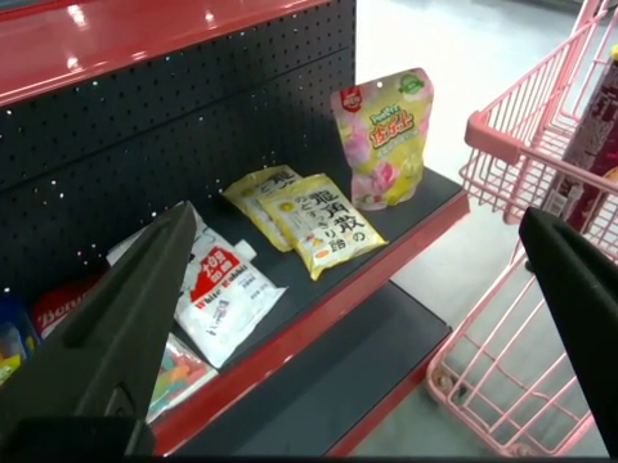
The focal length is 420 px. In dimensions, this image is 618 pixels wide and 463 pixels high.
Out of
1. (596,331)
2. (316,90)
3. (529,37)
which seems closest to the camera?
(596,331)

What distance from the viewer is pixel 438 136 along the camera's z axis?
5.887ft

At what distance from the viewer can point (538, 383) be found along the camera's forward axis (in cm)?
91.9

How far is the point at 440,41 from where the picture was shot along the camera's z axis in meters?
2.59

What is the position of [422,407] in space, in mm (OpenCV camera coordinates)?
(254, 391, 905)

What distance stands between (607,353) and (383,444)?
89.0 centimetres

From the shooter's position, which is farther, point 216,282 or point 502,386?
point 502,386

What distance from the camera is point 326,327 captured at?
1.918 feet

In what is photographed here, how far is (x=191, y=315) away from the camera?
1.732 feet

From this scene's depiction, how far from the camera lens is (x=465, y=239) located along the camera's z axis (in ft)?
4.19

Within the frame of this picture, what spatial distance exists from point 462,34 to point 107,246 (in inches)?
107.91

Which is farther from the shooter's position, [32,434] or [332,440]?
[332,440]

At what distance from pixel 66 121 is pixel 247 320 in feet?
1.09

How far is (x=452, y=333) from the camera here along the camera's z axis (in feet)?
2.87

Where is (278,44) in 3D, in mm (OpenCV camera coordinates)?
(-47, -297, 672)

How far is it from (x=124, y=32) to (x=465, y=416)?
0.85 meters

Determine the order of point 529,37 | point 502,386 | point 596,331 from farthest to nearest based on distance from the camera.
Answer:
1. point 529,37
2. point 502,386
3. point 596,331

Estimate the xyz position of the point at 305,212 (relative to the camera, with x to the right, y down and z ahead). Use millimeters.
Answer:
(-3, -27, 654)

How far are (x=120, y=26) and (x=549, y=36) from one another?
3.07m

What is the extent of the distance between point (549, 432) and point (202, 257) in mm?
788

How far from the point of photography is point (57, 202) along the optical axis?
56.5cm

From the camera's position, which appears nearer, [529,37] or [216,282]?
[216,282]

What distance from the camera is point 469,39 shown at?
2595 millimetres
